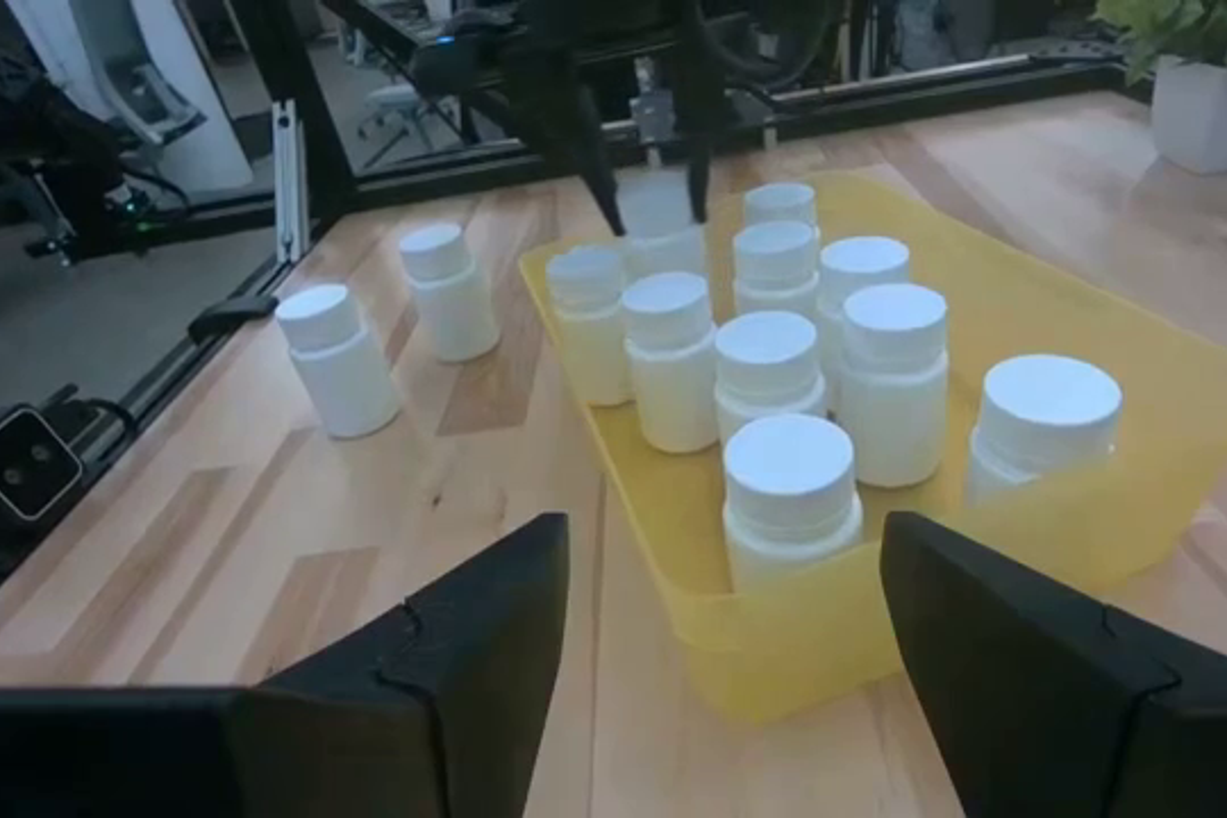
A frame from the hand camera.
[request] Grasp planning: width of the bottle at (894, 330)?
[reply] Maybe 1.4 in.
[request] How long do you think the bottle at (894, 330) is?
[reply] My estimate is 3.0 in.
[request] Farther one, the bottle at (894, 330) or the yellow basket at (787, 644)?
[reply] It's the bottle.
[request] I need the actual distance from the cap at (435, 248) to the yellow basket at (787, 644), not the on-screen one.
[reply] My estimate is 11.5 in.
